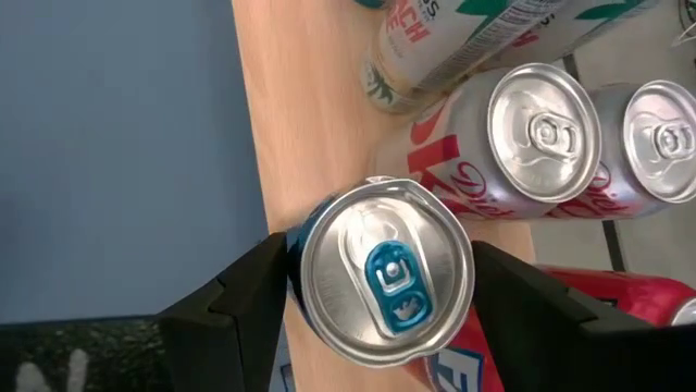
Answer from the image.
**For a viewer looking at a mirror reflection of this photo, which item sits on the left-hand side, the red can @ (656, 298) or the tall can @ (498, 148)?**
the red can

**Which way would you flick the tall can @ (498, 148), right or left from the camera's view, to widen its gap to the silver-topped can @ (644, 181)?**
left

**Scanning the gripper right-to-left across the camera view, does it line up with the red can @ (656, 298) before or after crossing where it is now?**
before

